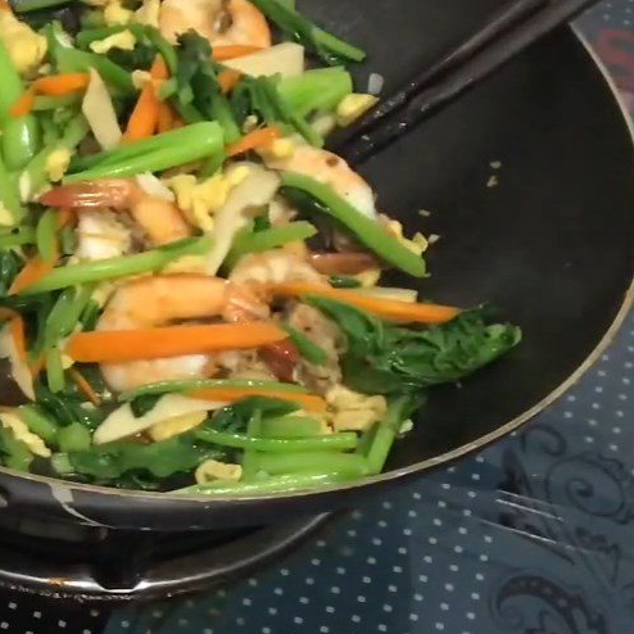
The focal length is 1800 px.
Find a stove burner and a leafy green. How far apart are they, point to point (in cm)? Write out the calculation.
Stove burner: at (116, 556), depth: about 53.3 cm
Leafy green: at (416, 348), depth: about 53.8 cm
Offset across the image: about 10.9 cm
Depth offset = 53.8 - 53.3 = 0.5 cm
Distance = sqrt(offset across the image^2 + depth offset^2) = sqrt(10.9^2 + 0.5^2) = 10.9 cm
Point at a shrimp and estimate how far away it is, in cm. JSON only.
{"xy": [166, 311], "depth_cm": 53.3}
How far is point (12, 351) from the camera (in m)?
0.538
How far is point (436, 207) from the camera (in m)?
0.598
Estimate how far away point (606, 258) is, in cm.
52.9
